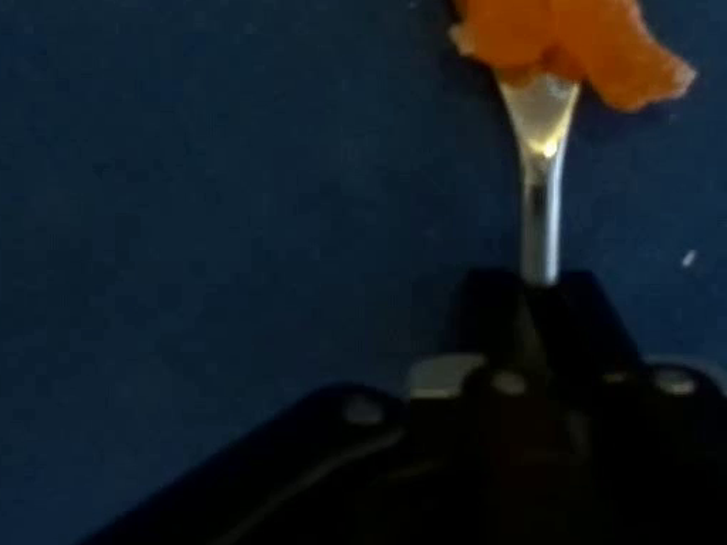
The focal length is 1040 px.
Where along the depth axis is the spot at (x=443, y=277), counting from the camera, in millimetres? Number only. 170
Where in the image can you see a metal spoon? (x=544, y=119)
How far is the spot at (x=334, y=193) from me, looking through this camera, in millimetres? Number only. 165
